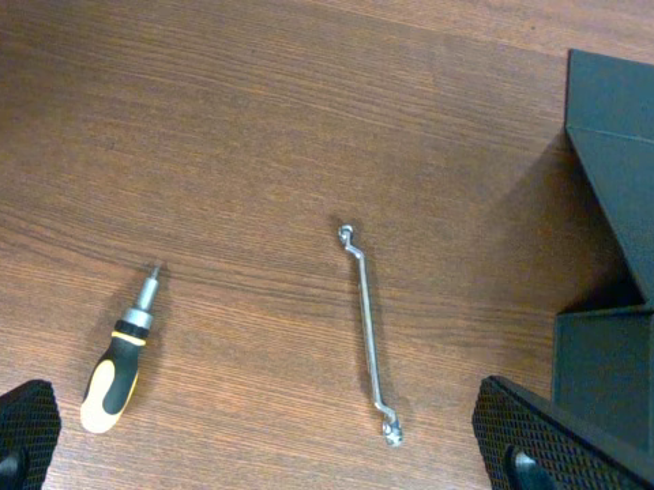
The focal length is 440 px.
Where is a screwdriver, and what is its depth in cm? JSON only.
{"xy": [115, 372], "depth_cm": 29.7}
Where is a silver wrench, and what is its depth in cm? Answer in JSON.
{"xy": [345, 232], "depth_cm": 34.2}
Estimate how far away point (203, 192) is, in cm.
35.6
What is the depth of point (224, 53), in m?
0.38
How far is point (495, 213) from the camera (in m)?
0.36
